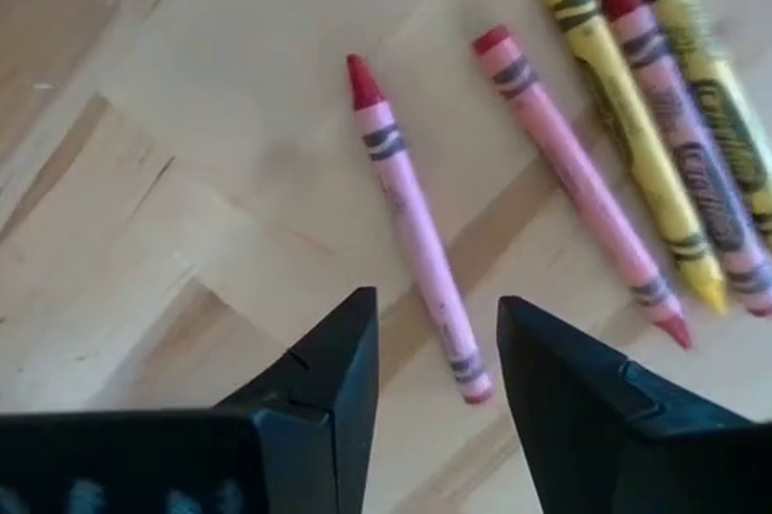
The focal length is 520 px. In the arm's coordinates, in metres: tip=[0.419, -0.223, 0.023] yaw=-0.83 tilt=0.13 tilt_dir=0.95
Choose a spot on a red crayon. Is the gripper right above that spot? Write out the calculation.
Red crayon: at (415, 248)
Going straight down, the gripper lands at: (447, 275)
Offset right in the image: about -0.008 m
Offset up in the image: about 0.007 m
Image right, in the arm's axes = (cos(yaw), sin(yaw)) = (cos(-0.83), sin(-0.83)) = (0.675, -0.738)
Image up, in the arm's axes = (-sin(yaw), cos(yaw)) = (0.738, 0.675)
Move = offset right * image right + offset up * image up = -0.008 * (0.675, -0.738) + 0.007 * (0.738, 0.675) = (0.000, 0.011) m
Goal = tip + move = (0.419, -0.223) + (0.000, 0.011) = (0.419, -0.212) m
Length of the move = sqrt(0.000^2 + 0.011^2) = 0.011 m
Lined up (within 0.02 m)? 0.011 < 0.02, so yes
